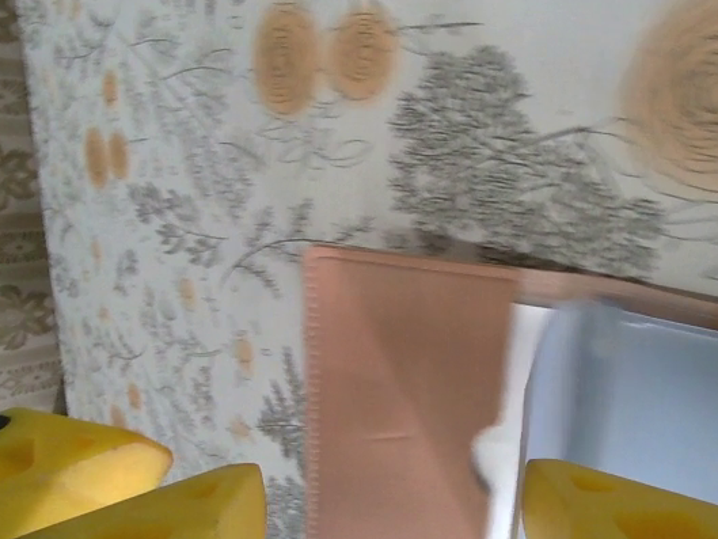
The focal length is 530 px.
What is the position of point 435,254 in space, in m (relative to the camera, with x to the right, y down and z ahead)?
(0.023, -0.004, 0.159)

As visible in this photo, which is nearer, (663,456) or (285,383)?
(663,456)

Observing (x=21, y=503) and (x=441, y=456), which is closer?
(x=21, y=503)

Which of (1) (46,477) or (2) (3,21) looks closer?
(1) (46,477)

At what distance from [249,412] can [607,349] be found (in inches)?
7.18

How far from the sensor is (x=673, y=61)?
0.345 feet

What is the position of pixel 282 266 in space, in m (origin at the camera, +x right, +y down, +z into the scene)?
(-0.031, -0.001, 0.219)

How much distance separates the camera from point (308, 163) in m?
0.197

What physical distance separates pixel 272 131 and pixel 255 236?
4.6 centimetres

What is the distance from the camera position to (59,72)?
38.7cm

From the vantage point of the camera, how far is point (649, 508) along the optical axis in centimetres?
6.8

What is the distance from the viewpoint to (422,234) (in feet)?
0.530

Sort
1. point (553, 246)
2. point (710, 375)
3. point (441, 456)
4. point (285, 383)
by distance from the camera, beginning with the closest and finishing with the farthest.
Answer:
point (710, 375), point (553, 246), point (441, 456), point (285, 383)

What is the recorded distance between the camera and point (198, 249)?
0.270 m

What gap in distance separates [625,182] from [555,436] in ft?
0.222

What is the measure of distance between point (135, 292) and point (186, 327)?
7.0cm

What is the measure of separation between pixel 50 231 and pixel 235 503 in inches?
18.34

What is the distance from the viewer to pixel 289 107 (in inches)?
7.89

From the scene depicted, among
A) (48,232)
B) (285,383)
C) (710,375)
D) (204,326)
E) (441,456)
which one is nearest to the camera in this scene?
(710,375)

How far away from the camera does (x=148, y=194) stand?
12.05 inches

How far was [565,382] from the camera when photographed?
13.3 centimetres

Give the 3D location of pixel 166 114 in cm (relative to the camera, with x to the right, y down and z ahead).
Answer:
(-9.7, -7.8, 27.5)

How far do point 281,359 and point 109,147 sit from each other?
19.9 cm
